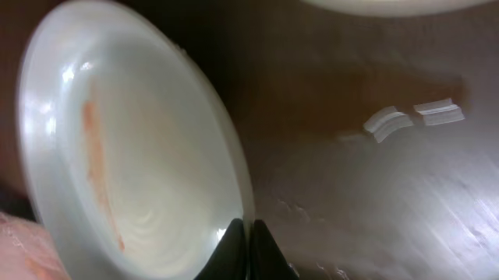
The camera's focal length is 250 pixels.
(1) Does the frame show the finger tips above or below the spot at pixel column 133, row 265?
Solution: above
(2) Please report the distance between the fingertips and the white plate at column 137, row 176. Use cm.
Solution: approx 11 cm
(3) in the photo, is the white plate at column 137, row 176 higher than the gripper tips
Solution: yes
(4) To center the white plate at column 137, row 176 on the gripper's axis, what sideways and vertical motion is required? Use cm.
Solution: 7 cm to the left; 2 cm down
